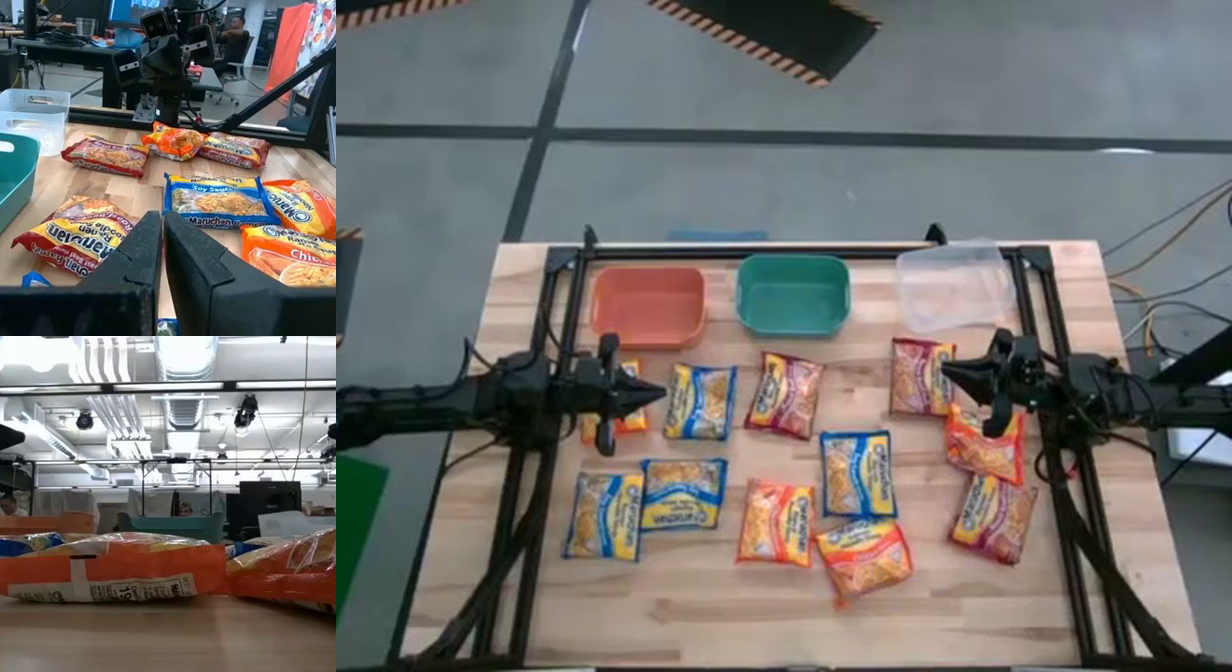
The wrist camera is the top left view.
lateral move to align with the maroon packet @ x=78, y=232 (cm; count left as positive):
6.8
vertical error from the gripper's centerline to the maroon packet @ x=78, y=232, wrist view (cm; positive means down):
10.8
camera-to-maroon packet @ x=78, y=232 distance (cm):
30.6
